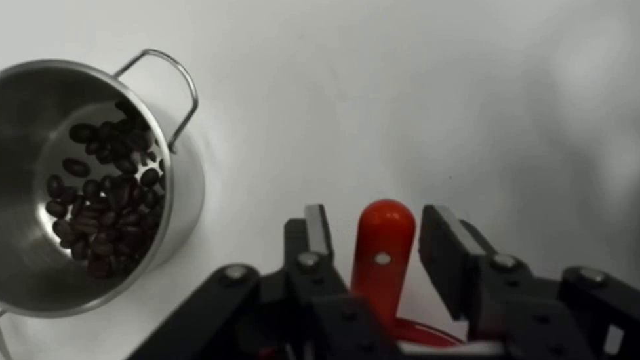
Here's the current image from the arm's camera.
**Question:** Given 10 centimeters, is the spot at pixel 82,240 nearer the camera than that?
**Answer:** No

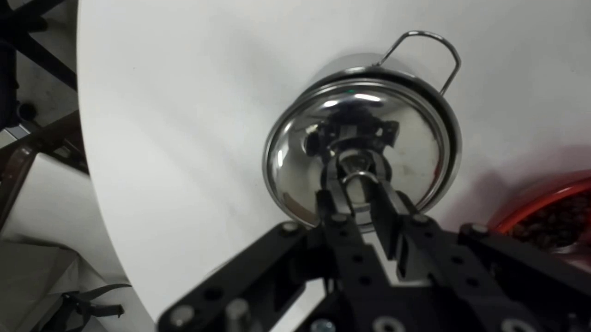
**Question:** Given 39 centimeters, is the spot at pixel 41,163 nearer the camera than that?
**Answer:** No

